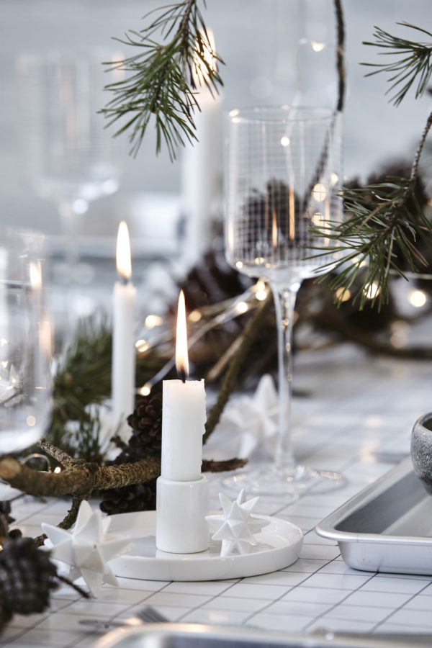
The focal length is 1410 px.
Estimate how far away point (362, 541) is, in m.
0.637
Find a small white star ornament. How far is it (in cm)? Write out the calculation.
Position in the image: (87, 547)
Edge pixels: (45, 523), (117, 585)
Apparent size = √((117 - 45)² + (585 - 523)²) = 95 px
Actual size ≈ 4.1 cm
Depth = focal length · actual size / apparent size = 1410 · 4.1 / 95 = 60.9 cm
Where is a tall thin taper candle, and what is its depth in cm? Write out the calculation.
Position in the image: (202, 160)
Edge pixels: (191, 264), (209, 29)
Apparent size = √((209 - 191)² + (264 - 29)²) = 236 px
Actual size ≈ 21.6 cm
Depth = focal length · actual size / apparent size = 1410 · 21.6 / 236 = 129.1 cm
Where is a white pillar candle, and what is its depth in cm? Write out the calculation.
Position in the image: (182, 460)
Edge pixels: (182, 291), (182, 553)
Apparent size = 553 - 291 = 262 px
Actual size ≈ 11.9 cm
Depth = focal length · actual size / apparent size = 1410 · 11.9 / 262 = 64.0 cm
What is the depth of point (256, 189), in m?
0.809
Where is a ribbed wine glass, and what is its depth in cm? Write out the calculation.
Position in the image: (281, 238)
Edge pixels: (279, 492), (284, 106)
Apparent size = √((284 - 279)² + (492 - 106)²) = 386 px
Actual size ≈ 22.1 cm
Depth = focal length · actual size / apparent size = 1410 · 22.1 / 386 = 80.7 cm
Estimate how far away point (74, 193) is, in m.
1.299
